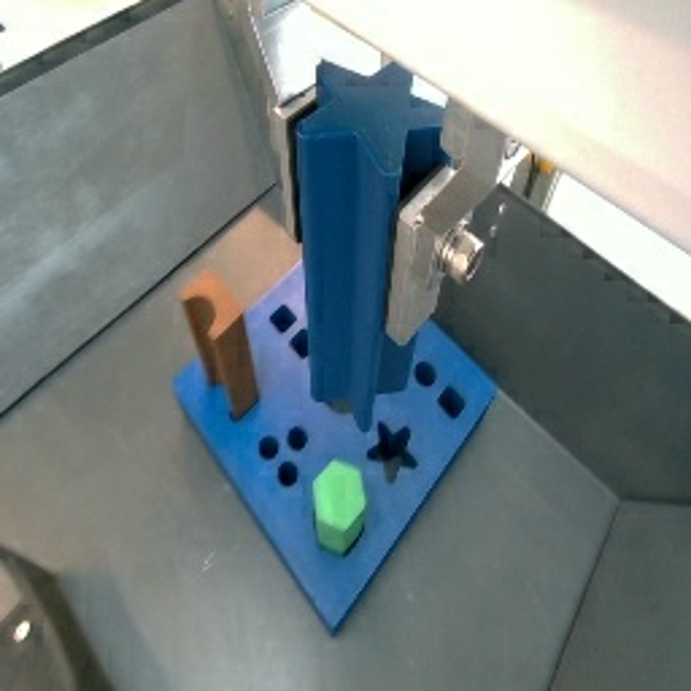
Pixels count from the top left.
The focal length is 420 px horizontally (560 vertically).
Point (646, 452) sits 15.2 in from the camera.
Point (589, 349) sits 15.2 in from the camera.
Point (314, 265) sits 5.3 in from the camera.
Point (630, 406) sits 15.0 in from the camera.
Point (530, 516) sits 16.3 in from the camera.
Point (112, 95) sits 19.4 in from the camera.
